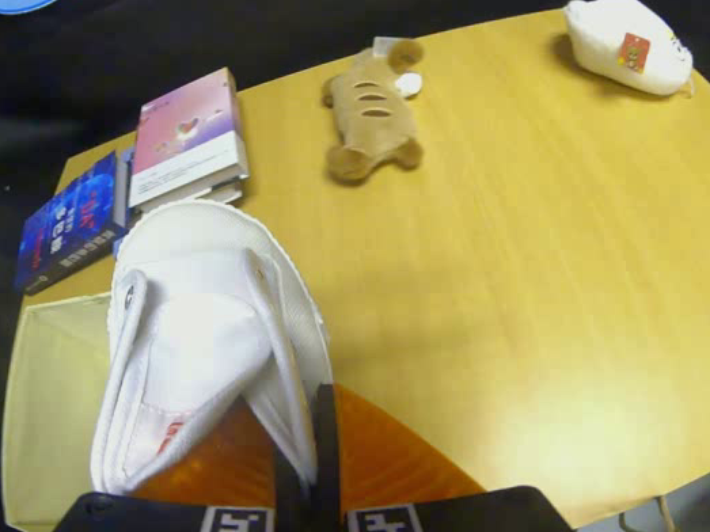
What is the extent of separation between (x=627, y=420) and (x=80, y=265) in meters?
0.727

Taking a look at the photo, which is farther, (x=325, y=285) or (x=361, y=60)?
(x=361, y=60)

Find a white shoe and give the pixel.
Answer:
(207, 344)

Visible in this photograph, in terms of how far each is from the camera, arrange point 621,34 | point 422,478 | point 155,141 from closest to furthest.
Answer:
point 422,478 < point 621,34 < point 155,141

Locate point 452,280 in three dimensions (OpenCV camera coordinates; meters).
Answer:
(0.098, 0.018, 0.442)

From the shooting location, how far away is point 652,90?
443 millimetres

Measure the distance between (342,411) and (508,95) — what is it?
55.7cm

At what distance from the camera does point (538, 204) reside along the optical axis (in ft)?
1.482

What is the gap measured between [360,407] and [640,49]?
538mm

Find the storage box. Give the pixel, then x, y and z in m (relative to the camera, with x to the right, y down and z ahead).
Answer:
[44, 413], at (-0.291, 0.177, 0.332)

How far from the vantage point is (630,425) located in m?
0.319

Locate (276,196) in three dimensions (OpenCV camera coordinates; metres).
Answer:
(-0.102, -0.104, 0.566)

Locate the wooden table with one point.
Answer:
(585,278)

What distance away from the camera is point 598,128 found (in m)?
0.472

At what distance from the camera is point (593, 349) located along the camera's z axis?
0.365 metres

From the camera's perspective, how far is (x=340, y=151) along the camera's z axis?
50.5 cm

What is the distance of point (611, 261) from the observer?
0.397 m

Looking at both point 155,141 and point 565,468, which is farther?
point 155,141

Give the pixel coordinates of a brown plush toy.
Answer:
(371, 111)

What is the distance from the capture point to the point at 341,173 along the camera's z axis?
0.512 metres

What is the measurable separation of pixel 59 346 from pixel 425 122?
53.6 cm
